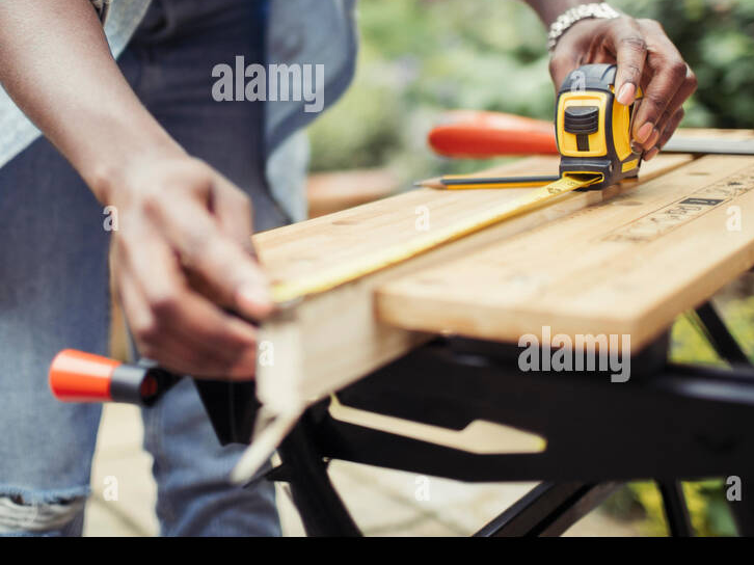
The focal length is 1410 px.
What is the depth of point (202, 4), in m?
1.30
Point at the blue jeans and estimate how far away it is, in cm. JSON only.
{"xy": [66, 298], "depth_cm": 121.3}
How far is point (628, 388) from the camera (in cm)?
78.6
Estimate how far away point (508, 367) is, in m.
0.81
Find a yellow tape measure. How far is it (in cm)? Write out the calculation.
Position in the image: (577, 171)
Endpoints: (275, 301), (631, 112)
Apparent span = √((631 − 275)² + (301 − 112)²) = 403 px
Actual span ≈ 30.7 cm
Distance from the camera = focal length × actual span ÷ apparent span = 1410 × 30.7 ÷ 403 = 107.4 cm
